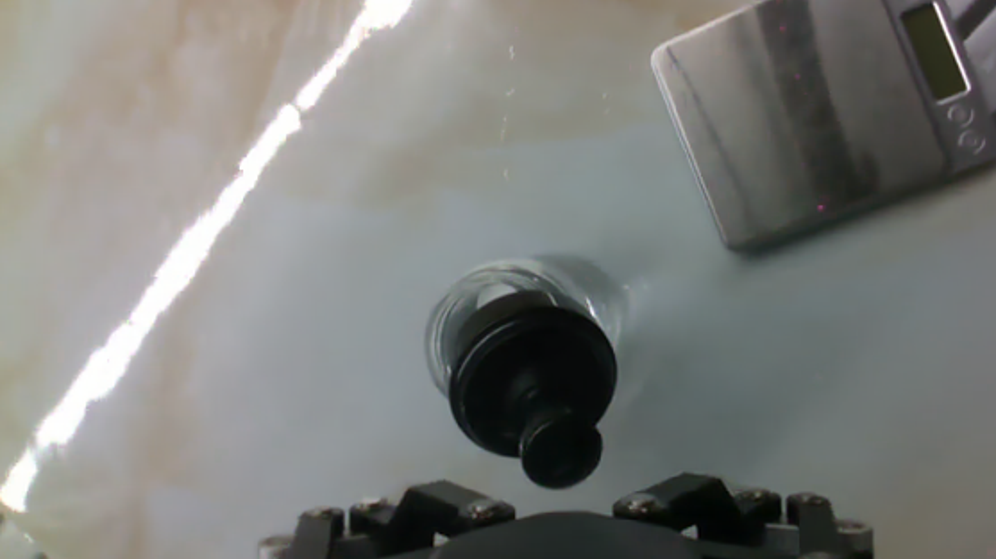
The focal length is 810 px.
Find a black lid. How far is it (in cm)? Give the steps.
Location: (533, 377)
Edge pixels: (516, 456), (549, 299)
Span in the image = √((549 - 516)² + (456 - 299)²) = 160 px
Physical span ≈ 5.9 cm
Depth = focal length · physical span / span in the image = 810 · 5.9 / 160 = 29.9 cm
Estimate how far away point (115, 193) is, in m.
0.47
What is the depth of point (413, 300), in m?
0.43
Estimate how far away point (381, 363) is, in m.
0.44
